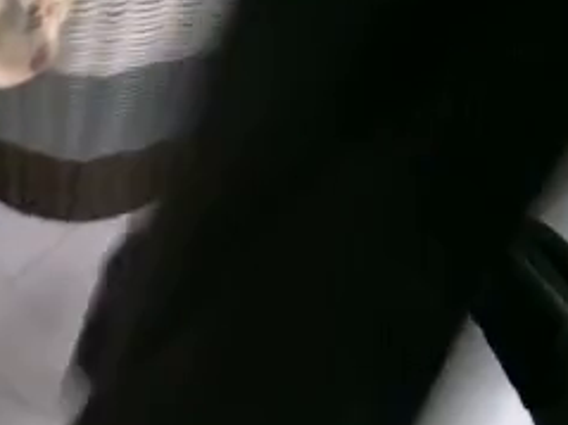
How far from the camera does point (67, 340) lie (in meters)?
0.873

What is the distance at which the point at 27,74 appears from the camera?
625 millimetres

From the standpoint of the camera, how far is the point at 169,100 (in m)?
0.793

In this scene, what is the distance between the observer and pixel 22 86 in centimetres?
70.1

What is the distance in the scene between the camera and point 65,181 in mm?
865

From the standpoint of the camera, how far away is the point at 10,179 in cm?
86.8

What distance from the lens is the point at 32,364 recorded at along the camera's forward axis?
84.6 centimetres

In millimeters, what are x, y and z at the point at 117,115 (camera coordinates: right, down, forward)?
(-169, -99, 774)

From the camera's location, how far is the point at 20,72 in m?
0.619

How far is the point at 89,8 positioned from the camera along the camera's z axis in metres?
0.620
